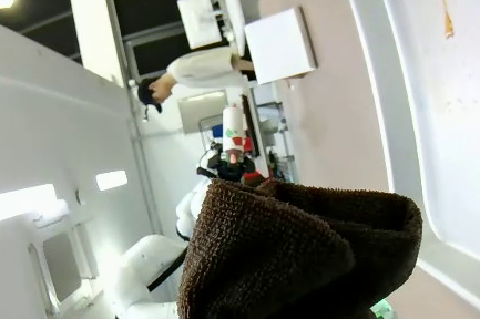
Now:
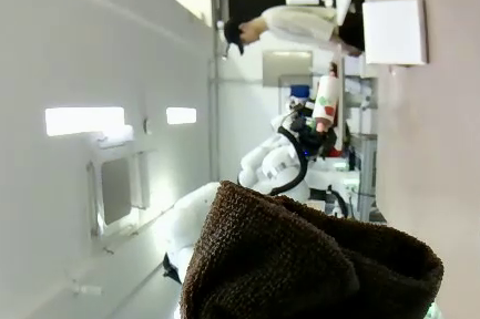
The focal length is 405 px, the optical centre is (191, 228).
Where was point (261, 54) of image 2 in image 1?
[176, 104]
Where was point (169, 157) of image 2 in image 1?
[107, 223]
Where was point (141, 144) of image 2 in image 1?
[77, 216]
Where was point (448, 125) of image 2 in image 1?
[347, 121]
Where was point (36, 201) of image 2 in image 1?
out of view
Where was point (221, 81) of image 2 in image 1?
[143, 138]
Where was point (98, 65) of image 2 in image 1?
[19, 146]
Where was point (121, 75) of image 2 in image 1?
[44, 152]
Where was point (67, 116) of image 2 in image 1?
out of view
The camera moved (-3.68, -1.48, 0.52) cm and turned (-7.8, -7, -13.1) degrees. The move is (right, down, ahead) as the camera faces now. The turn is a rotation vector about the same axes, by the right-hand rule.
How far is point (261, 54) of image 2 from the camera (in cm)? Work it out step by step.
Match in image 1: (176, 104)
Lens distortion: too large to triangulate
Depth by eye ≈ 553.3 cm
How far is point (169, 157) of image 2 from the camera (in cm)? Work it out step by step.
Match in image 1: (107, 223)
Lens distortion: small
Without the rotation = (107, 223) rotated by (7.8, 7, 13.1) degrees = (166, 155)
Shift in x = 166 − 169 = -3 px, too small to triangulate
Depth by eye ≈ 438.6 cm
